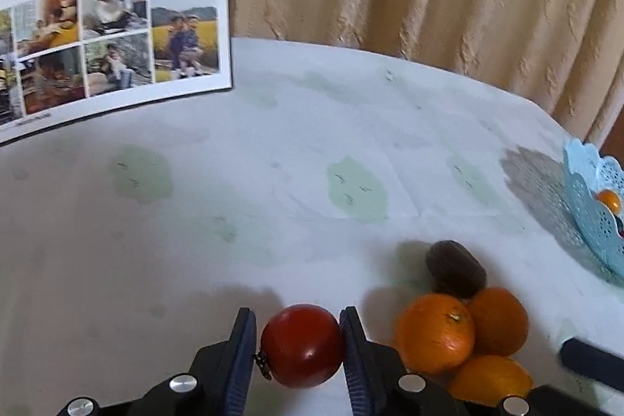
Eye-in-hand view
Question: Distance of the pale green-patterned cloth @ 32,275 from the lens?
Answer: Around 15.2 centimeters.

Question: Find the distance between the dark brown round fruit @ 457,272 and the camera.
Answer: 17.1 centimeters or so.

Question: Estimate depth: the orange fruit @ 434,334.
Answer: I'd estimate 13.7 centimeters.

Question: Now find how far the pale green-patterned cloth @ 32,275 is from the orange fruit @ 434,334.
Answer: About 20.9 centimeters.

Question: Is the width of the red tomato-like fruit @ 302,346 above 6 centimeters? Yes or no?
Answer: No.

